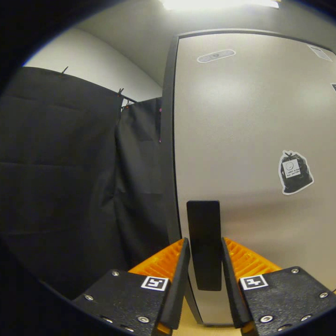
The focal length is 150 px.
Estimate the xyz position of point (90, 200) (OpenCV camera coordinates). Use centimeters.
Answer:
(-53.8, 23.8, 92.3)

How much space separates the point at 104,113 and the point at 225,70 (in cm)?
124.2

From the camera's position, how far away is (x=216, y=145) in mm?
157

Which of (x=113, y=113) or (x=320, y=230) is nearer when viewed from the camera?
(x=320, y=230)

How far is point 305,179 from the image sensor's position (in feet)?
0.375

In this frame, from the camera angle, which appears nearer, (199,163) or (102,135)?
(199,163)

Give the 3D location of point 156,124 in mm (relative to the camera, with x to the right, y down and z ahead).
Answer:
(-103, -373, 1126)

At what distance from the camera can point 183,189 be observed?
167 mm

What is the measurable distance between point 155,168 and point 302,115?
0.949 metres

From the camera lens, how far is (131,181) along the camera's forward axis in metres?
1.053

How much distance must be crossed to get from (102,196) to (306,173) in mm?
1103

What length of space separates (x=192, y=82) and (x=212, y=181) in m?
0.154

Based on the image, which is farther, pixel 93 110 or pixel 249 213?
pixel 93 110

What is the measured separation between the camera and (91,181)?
967mm

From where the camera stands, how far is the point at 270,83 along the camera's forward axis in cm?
13.3

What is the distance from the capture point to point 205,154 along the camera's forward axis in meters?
0.161

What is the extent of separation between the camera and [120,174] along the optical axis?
1.113 m
